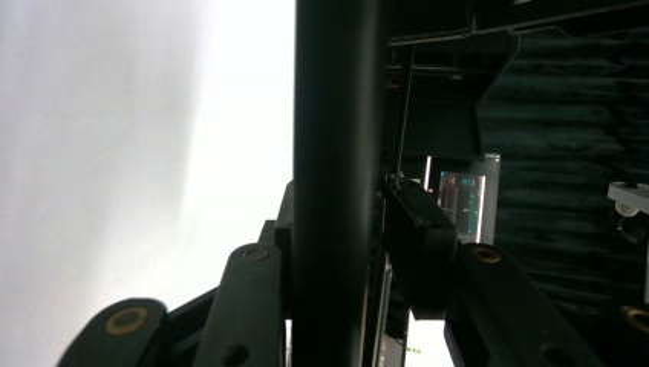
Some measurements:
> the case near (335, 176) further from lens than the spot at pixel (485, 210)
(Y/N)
N
